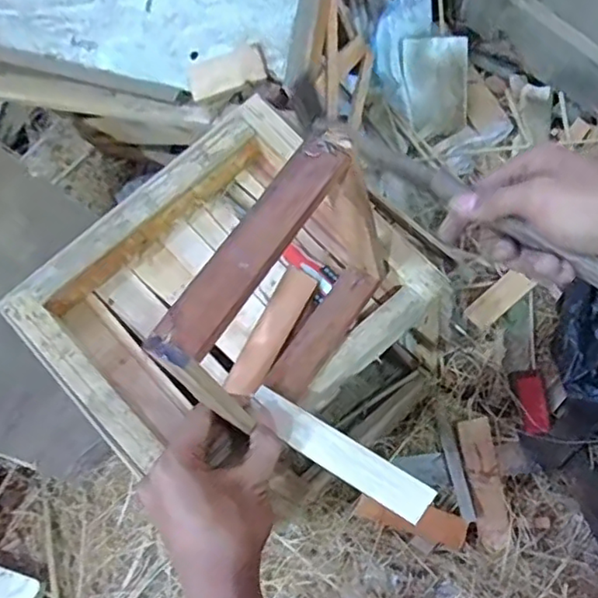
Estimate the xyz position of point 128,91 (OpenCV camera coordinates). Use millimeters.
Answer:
(-165, -201, 698)

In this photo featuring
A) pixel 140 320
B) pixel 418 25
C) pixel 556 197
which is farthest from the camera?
pixel 418 25

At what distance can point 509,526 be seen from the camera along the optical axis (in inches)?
24.77

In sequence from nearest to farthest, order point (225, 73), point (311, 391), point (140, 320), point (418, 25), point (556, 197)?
point (556, 197), point (311, 391), point (140, 320), point (225, 73), point (418, 25)

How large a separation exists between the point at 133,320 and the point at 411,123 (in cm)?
53.2

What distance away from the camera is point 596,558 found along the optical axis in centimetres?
62.6

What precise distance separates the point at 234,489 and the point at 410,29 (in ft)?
2.305

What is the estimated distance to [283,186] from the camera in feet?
1.253

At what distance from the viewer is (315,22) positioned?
641 millimetres

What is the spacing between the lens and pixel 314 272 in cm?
52.2

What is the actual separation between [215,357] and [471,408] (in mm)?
314

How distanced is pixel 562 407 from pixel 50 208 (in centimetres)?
61.4

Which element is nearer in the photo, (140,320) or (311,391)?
(311,391)

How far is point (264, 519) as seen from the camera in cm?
39.4

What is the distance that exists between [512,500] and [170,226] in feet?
1.505

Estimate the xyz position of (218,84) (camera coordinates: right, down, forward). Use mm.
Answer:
(-72, -203, 663)

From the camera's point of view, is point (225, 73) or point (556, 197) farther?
point (225, 73)

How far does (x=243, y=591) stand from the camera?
1.152 ft

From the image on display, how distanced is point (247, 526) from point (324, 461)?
0.244 feet

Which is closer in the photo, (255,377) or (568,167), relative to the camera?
(568,167)

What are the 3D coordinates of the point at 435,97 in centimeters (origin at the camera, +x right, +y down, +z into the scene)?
(19.7, -27.7, 90.3)

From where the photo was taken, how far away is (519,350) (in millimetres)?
723

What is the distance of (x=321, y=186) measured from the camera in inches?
14.90
